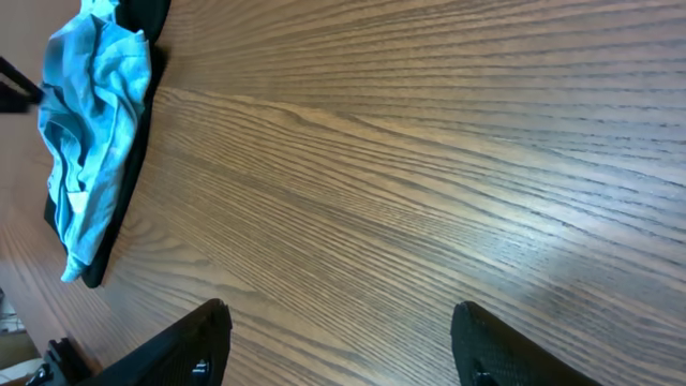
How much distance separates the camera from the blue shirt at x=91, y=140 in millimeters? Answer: Relative to the camera, the blue shirt at x=91, y=140 sits at a depth of 412 millimetres.
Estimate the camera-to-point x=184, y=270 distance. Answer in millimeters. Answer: The camera sees point x=184, y=270 at a depth of 358 millimetres.
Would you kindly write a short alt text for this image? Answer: A robot gripper's view of a wood-grain tabletop with rumpled blue fabric in the corner.
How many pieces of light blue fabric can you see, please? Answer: Just one
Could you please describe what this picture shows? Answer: A wooden surface with visible grain is seen from above, with a crumpled light blue cloth lying on something black at the upper left and two dark gripper fingers at the bottom edge.
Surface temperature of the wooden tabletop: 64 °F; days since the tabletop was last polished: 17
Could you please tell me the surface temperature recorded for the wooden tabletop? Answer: 64 °F
